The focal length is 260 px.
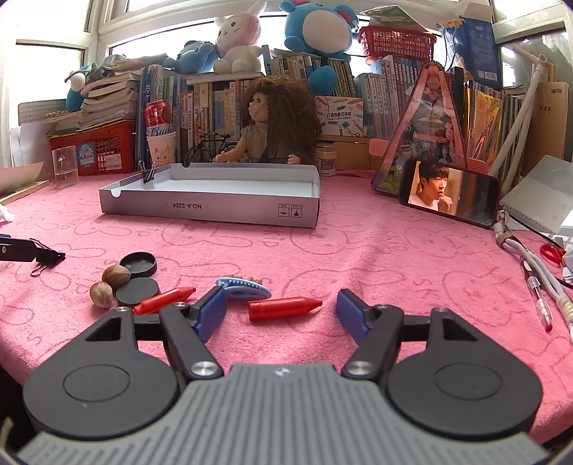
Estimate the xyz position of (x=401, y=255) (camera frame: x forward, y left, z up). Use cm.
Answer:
(24.1, -11.5, -2.7)

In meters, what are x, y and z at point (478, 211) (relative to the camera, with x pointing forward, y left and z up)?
(0.323, -0.294, 0.025)

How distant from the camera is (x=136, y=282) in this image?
174 mm

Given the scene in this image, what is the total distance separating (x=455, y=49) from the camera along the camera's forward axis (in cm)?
50.7

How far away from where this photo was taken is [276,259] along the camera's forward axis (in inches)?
9.11

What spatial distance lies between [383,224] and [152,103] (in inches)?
22.79

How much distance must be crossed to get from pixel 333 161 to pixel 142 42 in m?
0.875

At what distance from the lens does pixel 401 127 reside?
398mm

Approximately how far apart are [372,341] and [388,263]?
0.173m

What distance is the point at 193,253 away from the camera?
0.236 metres

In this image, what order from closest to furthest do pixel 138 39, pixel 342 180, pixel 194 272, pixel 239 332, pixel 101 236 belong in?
1. pixel 239 332
2. pixel 194 272
3. pixel 101 236
4. pixel 342 180
5. pixel 138 39

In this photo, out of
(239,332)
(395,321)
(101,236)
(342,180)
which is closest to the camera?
(395,321)

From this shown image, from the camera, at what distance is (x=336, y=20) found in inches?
22.02

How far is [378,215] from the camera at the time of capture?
34.6 centimetres

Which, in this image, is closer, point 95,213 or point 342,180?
point 95,213

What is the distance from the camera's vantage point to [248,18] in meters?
0.598

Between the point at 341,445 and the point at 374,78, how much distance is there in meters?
0.695

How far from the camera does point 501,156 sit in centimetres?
46.0

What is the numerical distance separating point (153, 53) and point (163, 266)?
94.1 centimetres

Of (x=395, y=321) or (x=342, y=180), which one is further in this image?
(x=342, y=180)

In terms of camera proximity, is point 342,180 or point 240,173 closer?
point 240,173

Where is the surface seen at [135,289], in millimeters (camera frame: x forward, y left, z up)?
(167, 105, -44)

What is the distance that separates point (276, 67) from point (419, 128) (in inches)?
16.59
